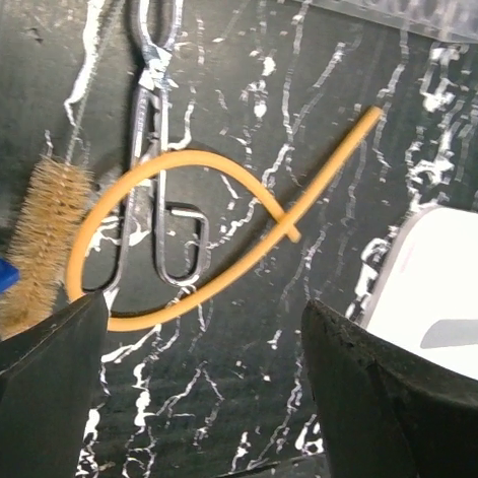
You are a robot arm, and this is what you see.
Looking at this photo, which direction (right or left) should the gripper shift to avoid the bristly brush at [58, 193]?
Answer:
right
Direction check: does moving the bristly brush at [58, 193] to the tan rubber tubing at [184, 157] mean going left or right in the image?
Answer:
right
